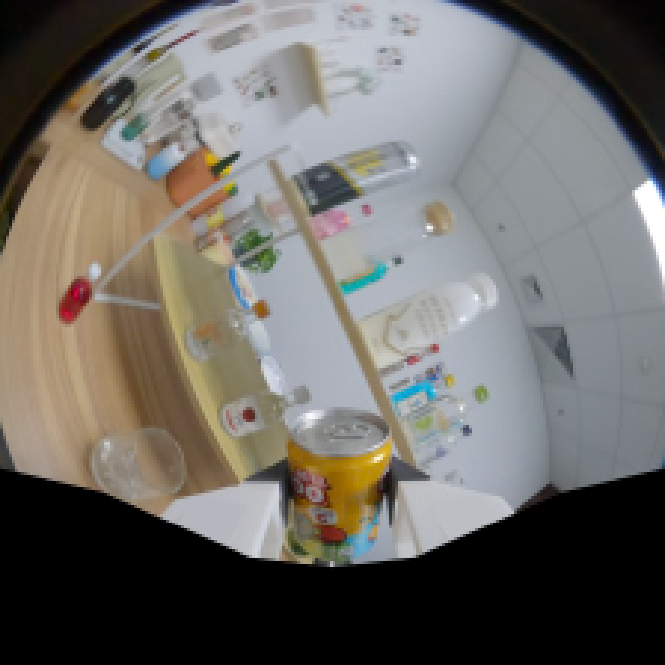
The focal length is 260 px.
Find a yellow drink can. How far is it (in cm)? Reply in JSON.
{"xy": [339, 482], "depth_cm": 9.3}
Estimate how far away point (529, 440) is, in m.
1.876
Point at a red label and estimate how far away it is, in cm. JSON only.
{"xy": [253, 417], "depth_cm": 23.8}
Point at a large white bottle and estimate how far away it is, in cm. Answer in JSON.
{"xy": [437, 316], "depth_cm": 22.2}
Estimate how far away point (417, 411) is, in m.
0.235
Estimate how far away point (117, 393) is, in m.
0.256
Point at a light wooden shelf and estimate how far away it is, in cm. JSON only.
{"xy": [333, 283], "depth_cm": 21.6}
